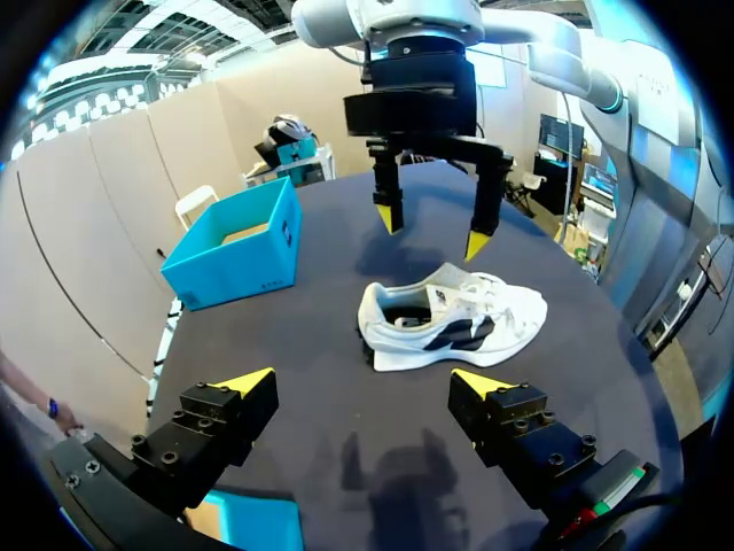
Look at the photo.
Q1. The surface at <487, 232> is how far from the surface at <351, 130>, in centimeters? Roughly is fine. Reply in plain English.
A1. The direct distance between the surface at <351, 130> and the surface at <487, 232> works out to 13 centimeters.

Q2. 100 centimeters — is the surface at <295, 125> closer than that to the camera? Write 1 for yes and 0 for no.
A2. 0

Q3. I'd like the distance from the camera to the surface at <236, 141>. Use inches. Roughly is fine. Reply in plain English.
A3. The surface at <236, 141> sits 80 inches from the camera.

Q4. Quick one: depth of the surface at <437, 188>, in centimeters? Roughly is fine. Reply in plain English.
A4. The surface at <437, 188> has a depth from the camera of 76 centimeters.

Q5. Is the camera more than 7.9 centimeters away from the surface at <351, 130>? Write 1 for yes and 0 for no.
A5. 1

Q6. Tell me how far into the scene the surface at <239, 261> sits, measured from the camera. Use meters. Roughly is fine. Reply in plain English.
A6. The distance between the lens and the surface at <239, 261> is 0.43 meters.

